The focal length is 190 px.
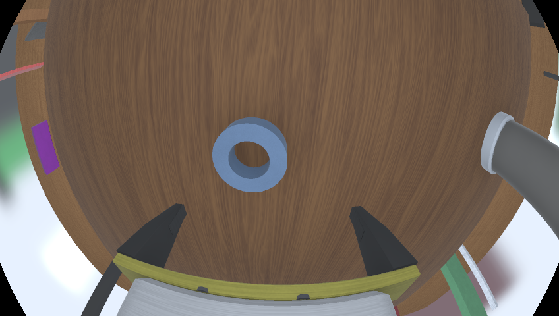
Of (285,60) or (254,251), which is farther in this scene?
(254,251)

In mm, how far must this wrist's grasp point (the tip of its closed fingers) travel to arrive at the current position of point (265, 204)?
77

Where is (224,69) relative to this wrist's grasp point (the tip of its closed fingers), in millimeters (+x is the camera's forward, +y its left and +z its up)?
(22, 33, 100)

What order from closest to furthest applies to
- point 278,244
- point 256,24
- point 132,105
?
point 256,24, point 132,105, point 278,244

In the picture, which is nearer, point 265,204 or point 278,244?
point 265,204

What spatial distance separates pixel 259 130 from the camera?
0.417 ft

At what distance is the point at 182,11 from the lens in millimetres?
102

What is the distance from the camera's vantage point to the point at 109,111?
139 millimetres

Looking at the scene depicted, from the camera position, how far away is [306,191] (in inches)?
6.76

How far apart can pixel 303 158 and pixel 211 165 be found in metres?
0.083

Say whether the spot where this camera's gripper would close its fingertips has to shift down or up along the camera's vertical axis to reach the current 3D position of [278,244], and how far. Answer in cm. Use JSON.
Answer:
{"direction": "down", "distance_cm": 7.3}

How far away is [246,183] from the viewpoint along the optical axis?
14.7 cm

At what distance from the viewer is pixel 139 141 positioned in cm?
15.4

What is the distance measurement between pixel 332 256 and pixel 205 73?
0.838 ft

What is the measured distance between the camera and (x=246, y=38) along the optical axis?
0.115 m

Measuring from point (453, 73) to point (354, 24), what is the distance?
114 mm

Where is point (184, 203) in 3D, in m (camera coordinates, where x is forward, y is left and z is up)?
(0.186, 0.107, -0.051)

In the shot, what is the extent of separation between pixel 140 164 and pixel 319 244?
231 millimetres

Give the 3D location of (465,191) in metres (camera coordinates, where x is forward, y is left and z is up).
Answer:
(0.171, -0.271, -0.050)

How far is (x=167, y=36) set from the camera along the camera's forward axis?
11.1 cm

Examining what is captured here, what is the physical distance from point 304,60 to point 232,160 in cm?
9.6

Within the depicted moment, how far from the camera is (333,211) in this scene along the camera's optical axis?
18.3cm

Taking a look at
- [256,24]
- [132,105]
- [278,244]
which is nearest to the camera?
[256,24]

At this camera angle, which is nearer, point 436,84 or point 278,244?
point 436,84

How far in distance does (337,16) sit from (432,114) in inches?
4.87

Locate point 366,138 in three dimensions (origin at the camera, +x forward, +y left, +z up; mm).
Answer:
(146, -74, 17)

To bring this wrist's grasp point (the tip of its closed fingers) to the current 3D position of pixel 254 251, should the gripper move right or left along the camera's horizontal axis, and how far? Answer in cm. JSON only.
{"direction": "left", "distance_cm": 2.3}
